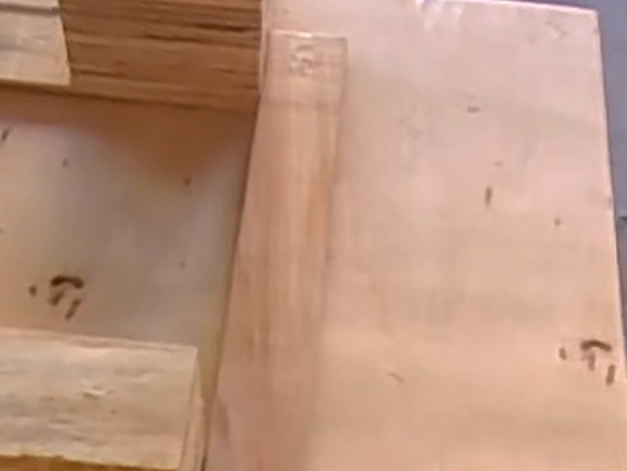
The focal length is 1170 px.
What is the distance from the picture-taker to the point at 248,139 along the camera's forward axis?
72.2 centimetres

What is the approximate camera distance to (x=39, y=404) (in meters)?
0.497

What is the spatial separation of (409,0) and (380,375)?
282 mm

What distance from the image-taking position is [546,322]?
2.225ft

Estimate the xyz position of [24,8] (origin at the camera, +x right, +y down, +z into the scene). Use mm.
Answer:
(-185, -146, 755)

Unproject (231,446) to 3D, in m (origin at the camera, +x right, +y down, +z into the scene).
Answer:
(-0.042, 0.108, 0.603)

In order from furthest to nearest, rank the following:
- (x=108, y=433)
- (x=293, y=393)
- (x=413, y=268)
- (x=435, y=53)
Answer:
1. (x=435, y=53)
2. (x=413, y=268)
3. (x=293, y=393)
4. (x=108, y=433)

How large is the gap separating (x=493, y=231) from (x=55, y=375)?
1.017ft

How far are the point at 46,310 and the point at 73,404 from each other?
0.170 m

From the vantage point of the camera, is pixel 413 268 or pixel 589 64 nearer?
pixel 413 268

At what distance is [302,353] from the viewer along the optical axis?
0.646 m

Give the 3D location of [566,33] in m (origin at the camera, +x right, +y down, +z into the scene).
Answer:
(0.172, -0.137, 0.795)

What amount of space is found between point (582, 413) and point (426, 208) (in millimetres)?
158

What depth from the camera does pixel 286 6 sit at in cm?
78.7

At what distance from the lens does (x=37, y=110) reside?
28.70 inches

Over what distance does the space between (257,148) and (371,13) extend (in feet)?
0.465

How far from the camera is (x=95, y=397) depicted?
1.654 feet

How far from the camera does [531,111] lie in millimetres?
761

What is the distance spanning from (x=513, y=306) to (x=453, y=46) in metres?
0.200

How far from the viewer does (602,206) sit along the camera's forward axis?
0.725 metres

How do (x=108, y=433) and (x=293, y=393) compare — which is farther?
(x=293, y=393)

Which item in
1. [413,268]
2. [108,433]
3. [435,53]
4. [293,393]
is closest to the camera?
[108,433]
